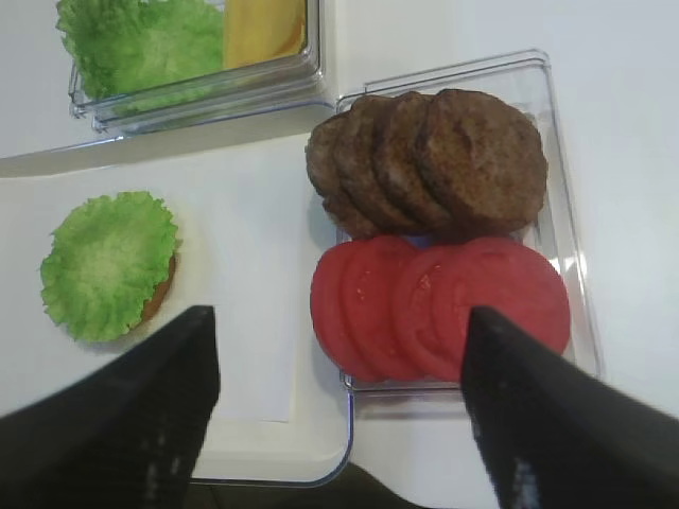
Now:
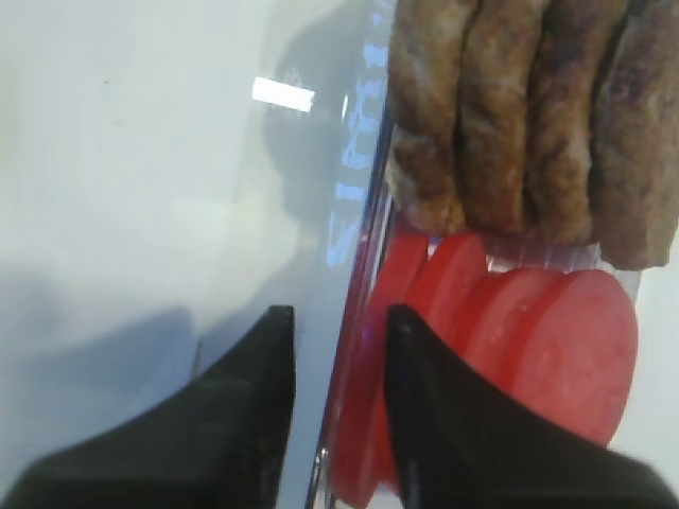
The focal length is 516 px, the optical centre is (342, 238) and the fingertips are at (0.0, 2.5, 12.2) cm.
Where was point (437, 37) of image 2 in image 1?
[317, 159]
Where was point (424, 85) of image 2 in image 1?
[318, 176]
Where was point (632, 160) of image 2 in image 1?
[433, 171]
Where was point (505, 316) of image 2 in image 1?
[425, 273]
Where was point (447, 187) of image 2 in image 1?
[350, 213]
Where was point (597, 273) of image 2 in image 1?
[487, 239]
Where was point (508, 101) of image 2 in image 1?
[350, 169]
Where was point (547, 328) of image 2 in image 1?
[452, 273]
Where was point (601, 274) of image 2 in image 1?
[492, 239]
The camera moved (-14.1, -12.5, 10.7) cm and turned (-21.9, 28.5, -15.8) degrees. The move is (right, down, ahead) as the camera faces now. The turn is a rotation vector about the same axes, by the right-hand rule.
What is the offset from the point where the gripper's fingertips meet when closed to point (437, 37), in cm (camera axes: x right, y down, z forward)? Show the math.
Same point in image 1: (317, 159)
Lens distortion: small
Without the rotation = (317, 159) rotated by (21.9, -28.5, 15.8) degrees = (66, -154)
Disparity in x = 66 - 437 = -371 px
Pixels from centre = 66 - 342 = -276 px
Depth = (focal length * move right - pixels from centre * move ahead) / disparity = (516 * (-14.1) - (-276) * 10.7) / (-371) = (-7275.6 - (-2953.2)) / (-371) = -4322.4 / (-371) = 11.7 cm
Right of the camera = (x - centre x) * depth / focal length = (437 - 342) * 11.7 / 516 = 2.2 cm
Down from the camera = (y - centre y) * depth / focal length = (37 - 238) * 11.7 / 516 = -4.6 cm
Offset = (right, down, depth) - fingertips = (2.2, -4.6, 11.7) - (0.0, 2.5, 12.2) = (2.2, -7.1, -0.5) cm
Between the fingers? no
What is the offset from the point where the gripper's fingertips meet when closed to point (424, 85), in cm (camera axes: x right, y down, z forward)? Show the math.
Same point in image 1: (318, 176)
Lens distortion: small
Without the rotation = (318, 176) rotated by (21.9, -28.5, 15.8) degrees = (63, -128)
Disparity in x = 63 - 424 = -361 px
Pixels from centre = 63 - 342 = -279 px
Depth = (focal length * move right - pixels from centre * move ahead) / disparity = (516 * (-14.1) - (-279) * 10.7) / (-361) = (-7275.6 - (-2985.3)) / (-361) = -4290.3 / (-361) = 11.9 cm
Right of the camera = (x - centre x) * depth / focal length = (424 - 342) * 11.9 / 516 = 1.9 cm
Down from the camera = (y - centre y) * depth / focal length = (85 - 238) * 11.9 / 516 = -3.5 cm
Offset = (right, down, depth) - fingertips = (1.9, -3.5, 11.9) - (0.0, 2.5, 12.2) = (1.9, -6.0, -0.3) cm
Between the fingers? no
